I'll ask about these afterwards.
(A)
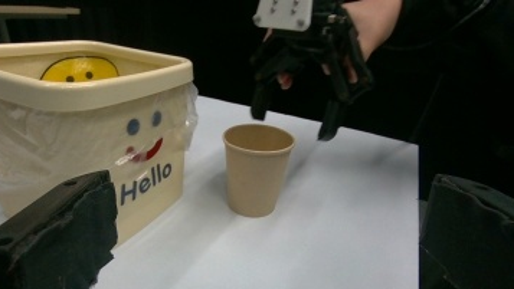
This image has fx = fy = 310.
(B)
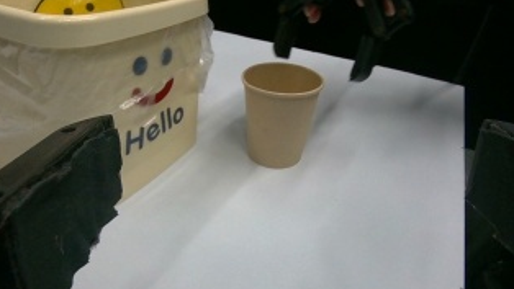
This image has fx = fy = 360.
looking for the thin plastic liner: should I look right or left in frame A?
Left
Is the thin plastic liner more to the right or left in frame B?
Left
